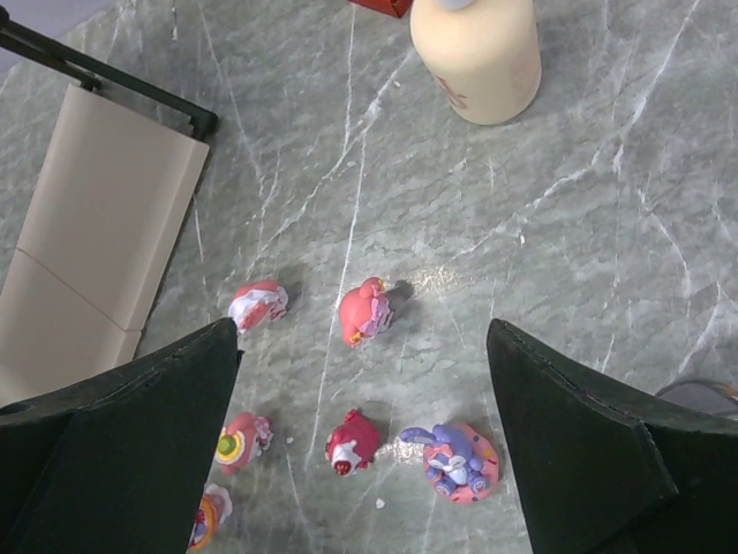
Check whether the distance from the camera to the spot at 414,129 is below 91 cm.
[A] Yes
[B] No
A
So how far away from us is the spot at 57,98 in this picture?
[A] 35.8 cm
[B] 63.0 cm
B
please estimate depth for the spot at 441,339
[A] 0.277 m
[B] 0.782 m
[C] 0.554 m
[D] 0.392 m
D
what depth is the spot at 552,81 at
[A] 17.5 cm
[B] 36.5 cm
B
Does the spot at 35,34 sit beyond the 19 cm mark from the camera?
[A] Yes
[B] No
A
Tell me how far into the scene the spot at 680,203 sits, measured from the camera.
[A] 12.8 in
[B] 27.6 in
A
